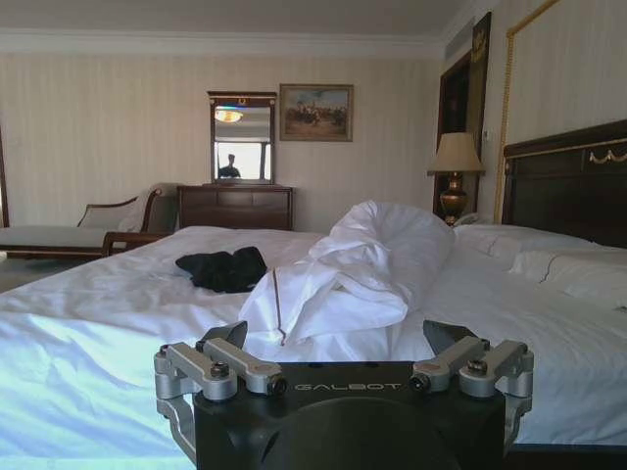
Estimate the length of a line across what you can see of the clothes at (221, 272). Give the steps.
Real span ≈ 23.7 cm
Edge pixels: (190, 277), (267, 266)
Span in pixels = √((267 - 190)² + (277 - 266)²) = 78 px
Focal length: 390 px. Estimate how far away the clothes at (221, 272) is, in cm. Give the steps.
Depth = focal length × real span / span in pixels = 390 × 23.7 / 78 = 118.5 cm
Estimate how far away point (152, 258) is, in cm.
143.4
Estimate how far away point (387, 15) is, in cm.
360.3
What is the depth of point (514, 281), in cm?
137.9
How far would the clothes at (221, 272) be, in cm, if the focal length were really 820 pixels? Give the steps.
Depth = focal length × real span / span in pixels = 820 × 23.7 / 78 = 249.2 cm
